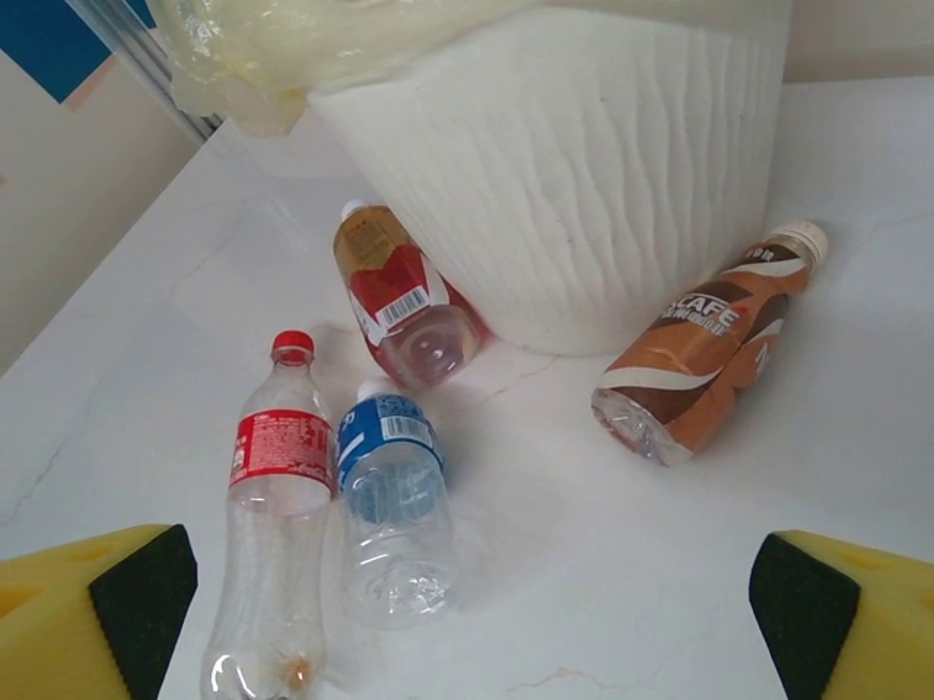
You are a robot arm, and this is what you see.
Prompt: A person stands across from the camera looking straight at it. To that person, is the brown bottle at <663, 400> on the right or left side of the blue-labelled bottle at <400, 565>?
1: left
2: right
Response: 1

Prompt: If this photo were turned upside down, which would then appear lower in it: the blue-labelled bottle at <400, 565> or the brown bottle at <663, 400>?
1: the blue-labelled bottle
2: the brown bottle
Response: 2

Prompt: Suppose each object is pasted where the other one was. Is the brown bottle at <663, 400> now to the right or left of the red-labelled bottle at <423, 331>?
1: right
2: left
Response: 2

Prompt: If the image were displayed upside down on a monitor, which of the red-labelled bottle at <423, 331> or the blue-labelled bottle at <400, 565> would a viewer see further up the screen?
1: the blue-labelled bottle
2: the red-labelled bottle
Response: 1

